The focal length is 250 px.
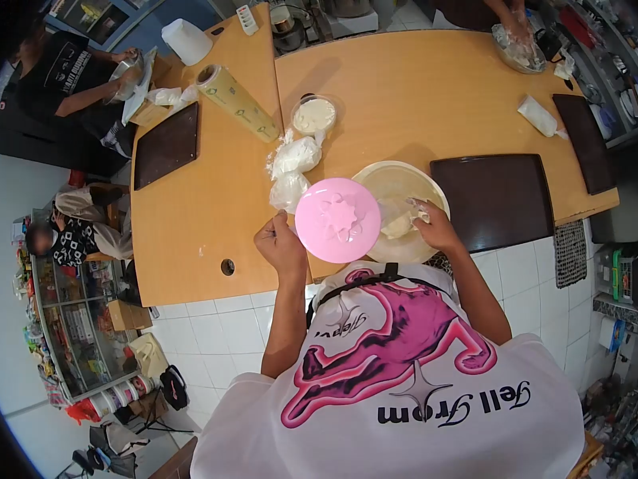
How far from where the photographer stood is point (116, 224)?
138.0cm

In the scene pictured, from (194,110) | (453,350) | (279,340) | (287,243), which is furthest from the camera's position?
(194,110)

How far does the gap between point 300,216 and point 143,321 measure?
201.1 centimetres

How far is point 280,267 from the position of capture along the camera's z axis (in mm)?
354

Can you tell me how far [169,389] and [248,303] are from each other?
1225 mm

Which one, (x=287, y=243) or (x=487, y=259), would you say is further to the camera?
(x=487, y=259)

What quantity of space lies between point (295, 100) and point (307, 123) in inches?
4.71

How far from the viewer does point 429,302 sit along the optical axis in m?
0.29

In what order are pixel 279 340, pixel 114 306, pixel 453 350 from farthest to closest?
pixel 114 306 → pixel 279 340 → pixel 453 350

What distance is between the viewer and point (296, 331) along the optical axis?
37.0 centimetres

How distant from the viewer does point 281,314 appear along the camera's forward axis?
1.201 feet

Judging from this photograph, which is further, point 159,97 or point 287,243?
point 159,97

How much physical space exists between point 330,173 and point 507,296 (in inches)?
50.92

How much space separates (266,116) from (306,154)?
0.470 ft

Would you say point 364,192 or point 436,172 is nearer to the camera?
point 364,192

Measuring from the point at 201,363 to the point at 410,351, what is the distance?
73.23 inches

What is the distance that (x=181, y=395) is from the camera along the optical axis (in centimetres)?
151.2

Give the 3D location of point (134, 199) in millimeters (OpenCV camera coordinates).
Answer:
(-753, -161, 778)

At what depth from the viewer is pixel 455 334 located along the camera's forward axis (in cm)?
22.4

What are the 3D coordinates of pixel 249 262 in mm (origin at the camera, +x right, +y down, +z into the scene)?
(-191, 62, 651)

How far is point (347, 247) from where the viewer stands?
330 mm

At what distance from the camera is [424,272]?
1.443 feet

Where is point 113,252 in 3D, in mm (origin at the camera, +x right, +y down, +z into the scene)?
(-1339, 80, 1163)
